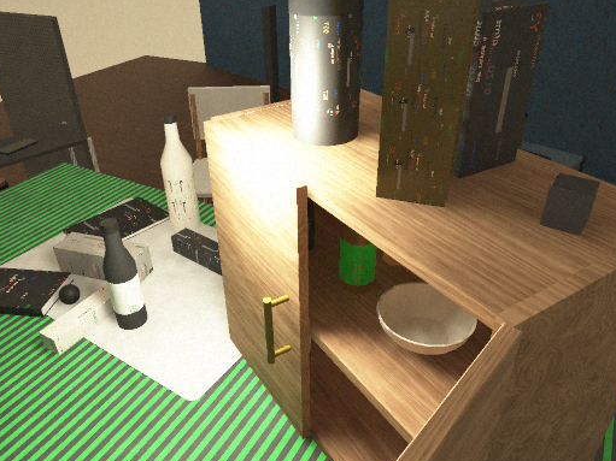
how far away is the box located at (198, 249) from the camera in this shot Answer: 1151 mm
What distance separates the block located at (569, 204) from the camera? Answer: 462 mm
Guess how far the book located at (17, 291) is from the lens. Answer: 1061 mm
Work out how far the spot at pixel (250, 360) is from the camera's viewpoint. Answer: 897 mm
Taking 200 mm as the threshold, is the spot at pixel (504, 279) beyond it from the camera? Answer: Yes
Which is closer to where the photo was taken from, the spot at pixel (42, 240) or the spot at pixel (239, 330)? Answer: The spot at pixel (239, 330)
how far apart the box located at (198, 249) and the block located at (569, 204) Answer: 841 mm
